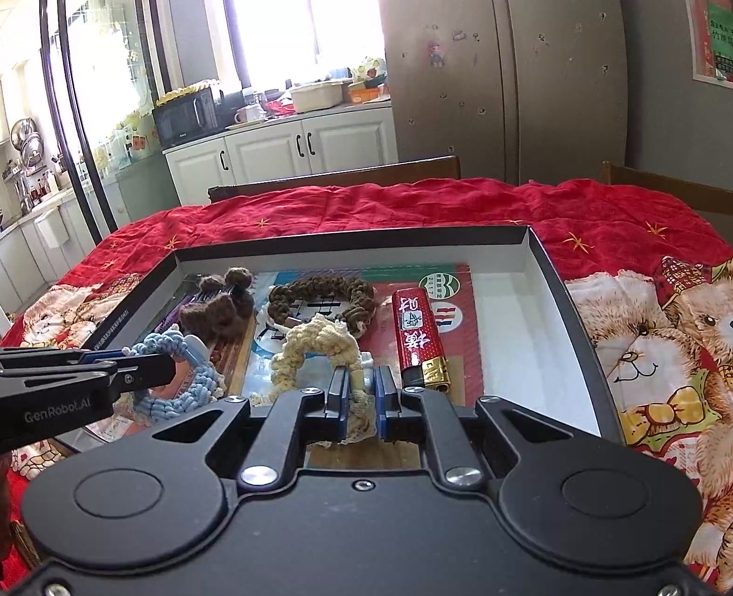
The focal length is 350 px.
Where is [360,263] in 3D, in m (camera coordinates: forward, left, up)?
(0.274, 0.004, 0.027)

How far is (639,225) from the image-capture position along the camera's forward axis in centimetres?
29.2

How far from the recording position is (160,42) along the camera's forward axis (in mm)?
1491

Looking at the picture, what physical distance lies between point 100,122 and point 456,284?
2.114 metres

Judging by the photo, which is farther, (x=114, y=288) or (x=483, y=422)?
(x=114, y=288)

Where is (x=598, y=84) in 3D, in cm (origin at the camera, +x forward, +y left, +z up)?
(85.7, -83.1, 75.5)

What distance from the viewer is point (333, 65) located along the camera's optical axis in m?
1.667

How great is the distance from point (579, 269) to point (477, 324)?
11.5 centimetres

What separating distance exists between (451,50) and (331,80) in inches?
30.66

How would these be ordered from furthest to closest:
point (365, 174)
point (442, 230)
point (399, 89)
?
point (399, 89) → point (365, 174) → point (442, 230)

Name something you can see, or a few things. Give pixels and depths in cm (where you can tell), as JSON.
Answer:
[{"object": "brown hair tie", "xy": [319, 291]}, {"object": "red lighter", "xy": [417, 342], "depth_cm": 19.1}, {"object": "cream braided hair tie", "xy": [314, 347]}, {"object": "tray", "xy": [571, 333], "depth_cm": 16.0}]

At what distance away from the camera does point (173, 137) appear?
64.40 inches

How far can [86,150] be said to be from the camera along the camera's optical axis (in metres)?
1.197

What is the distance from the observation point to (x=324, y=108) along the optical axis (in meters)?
1.536

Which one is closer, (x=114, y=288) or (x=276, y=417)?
(x=276, y=417)

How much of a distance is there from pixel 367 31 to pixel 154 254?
6.031 ft

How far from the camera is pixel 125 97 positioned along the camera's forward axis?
1.449 meters

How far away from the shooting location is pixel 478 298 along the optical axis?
232mm
